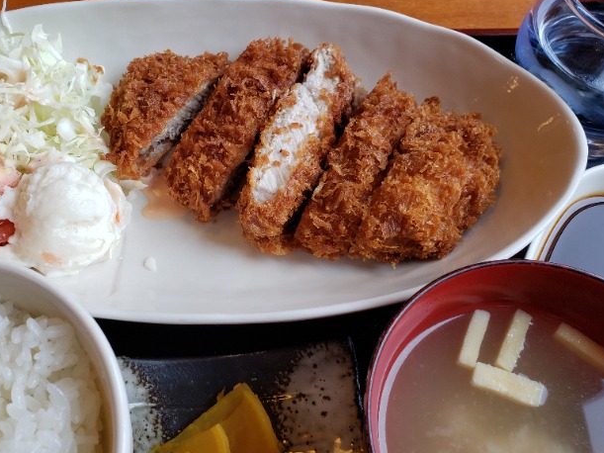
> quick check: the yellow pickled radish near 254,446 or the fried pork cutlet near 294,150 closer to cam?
the yellow pickled radish
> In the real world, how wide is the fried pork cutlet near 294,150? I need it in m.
~0.028 m
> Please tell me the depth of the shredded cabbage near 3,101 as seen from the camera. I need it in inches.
~14.3 in
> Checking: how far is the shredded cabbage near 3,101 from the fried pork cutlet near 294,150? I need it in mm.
~130 mm
